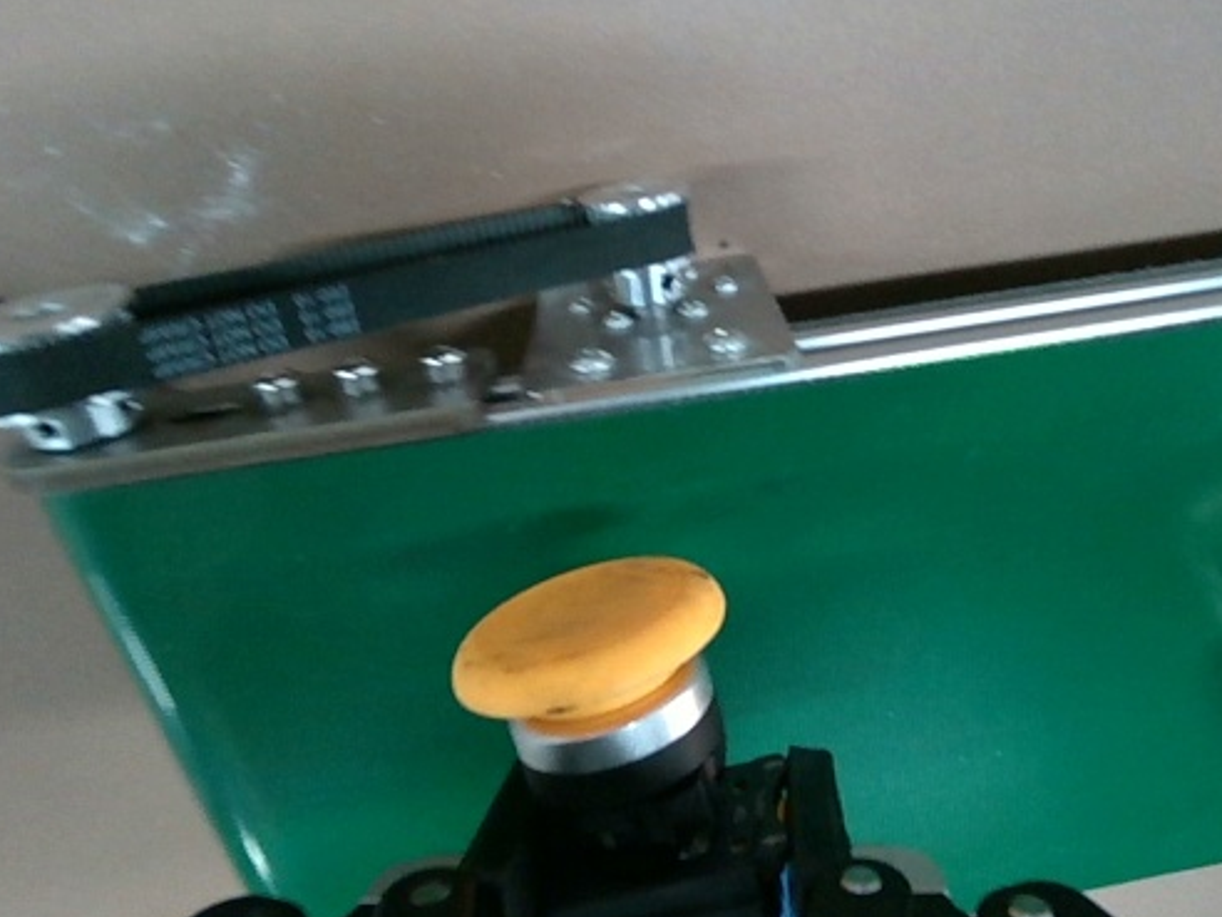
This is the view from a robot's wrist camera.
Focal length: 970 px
The span of the orange-yellow-capped button near column 584, row 644 along its longest direction is 38 millimetres.
The estimated depth of the orange-yellow-capped button near column 584, row 644 from the camera is 125 millimetres.
